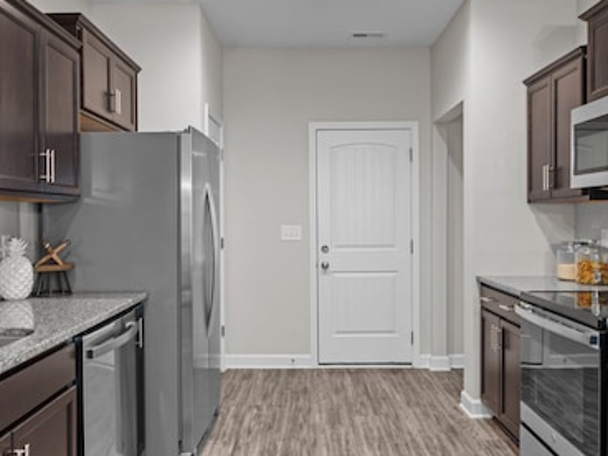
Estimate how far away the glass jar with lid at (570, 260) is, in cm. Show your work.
Endpoints: (572, 240), (572, 281)
Actual size ≈ 24.9 cm
Size in the image = 281 - 240 = 41 px
Focal length ≈ 610 px
Distance = focal length * actual size / size in the image = 610 * 24.9 / 41 = 370.5 cm
